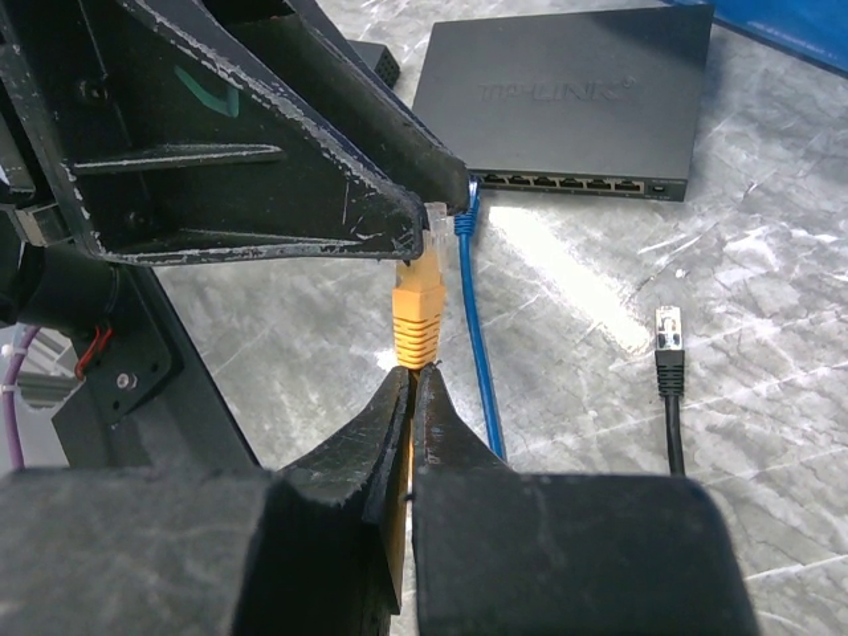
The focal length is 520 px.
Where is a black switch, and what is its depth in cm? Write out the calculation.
Position in the image: (570, 101)
Endpoints: (419, 84), (700, 103)
Size in the image = sqrt((700 - 419)^2 + (103 - 84)^2) = 282 px
Actual size ≈ 15.7 cm
Distance from the camera = focal length * actual size / size in the image = 520 * 15.7 / 282 = 29.0 cm
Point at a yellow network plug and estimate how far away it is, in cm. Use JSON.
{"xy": [420, 297], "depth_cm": 13.4}
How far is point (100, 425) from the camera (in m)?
0.370
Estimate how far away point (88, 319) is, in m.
0.368
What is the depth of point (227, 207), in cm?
12.7
